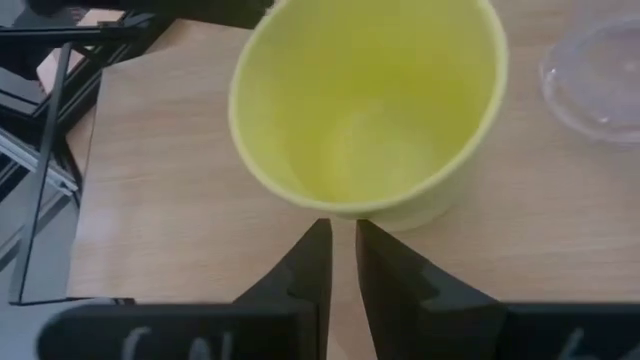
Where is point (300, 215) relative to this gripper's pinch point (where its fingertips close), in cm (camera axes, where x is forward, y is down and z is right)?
(8.4, 0.3, -2.2)

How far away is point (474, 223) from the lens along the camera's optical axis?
0.159m

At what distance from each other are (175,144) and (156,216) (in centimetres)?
5.4

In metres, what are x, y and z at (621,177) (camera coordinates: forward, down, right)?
(0.143, -0.001, 0.134)

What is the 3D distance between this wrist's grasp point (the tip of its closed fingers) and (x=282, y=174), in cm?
3.4

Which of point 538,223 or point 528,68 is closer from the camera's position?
point 538,223

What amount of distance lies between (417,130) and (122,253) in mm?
218

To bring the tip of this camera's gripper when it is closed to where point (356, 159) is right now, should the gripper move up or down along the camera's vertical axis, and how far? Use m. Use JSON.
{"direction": "up", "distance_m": 0.028}

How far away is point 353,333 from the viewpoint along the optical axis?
0.168 m

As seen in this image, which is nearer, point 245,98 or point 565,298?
point 245,98

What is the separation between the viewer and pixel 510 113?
0.552ft

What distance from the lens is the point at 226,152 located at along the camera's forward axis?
0.729ft

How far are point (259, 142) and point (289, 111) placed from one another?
2.4 centimetres

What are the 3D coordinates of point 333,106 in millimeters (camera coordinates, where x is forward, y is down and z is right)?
(149, -33, 7)

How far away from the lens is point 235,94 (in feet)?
0.376

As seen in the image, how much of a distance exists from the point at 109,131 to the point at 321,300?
27.6 cm

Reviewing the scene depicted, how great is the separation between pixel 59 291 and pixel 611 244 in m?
0.343

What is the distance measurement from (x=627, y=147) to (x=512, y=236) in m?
0.064

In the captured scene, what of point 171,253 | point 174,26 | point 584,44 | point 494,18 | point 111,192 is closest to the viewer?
point 494,18

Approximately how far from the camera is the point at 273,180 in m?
0.105

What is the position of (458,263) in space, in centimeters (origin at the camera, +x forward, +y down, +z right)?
(15.7, 4.1, 6.7)

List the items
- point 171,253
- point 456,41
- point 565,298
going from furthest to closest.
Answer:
point 171,253
point 565,298
point 456,41

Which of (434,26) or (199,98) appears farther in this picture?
(199,98)

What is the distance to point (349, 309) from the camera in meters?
0.171

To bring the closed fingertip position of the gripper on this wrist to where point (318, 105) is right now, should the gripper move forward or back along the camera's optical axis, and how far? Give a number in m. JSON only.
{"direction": "forward", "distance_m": 0.035}

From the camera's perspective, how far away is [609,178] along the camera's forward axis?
144 mm

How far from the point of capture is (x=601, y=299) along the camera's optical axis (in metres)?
0.135
